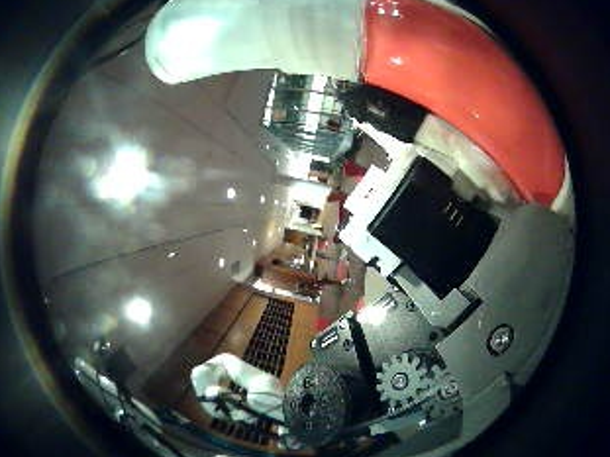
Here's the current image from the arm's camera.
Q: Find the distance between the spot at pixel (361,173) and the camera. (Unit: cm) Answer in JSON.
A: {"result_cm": 188}
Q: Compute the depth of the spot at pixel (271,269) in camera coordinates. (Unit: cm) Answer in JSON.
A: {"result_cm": 576}
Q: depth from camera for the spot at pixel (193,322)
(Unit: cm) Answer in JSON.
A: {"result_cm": 247}
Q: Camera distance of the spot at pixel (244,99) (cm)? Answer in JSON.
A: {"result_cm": 251}
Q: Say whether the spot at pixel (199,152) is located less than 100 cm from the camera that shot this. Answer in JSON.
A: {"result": false}
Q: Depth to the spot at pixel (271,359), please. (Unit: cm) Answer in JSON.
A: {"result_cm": 237}
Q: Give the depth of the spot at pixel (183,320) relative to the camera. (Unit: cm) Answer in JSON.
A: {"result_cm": 218}
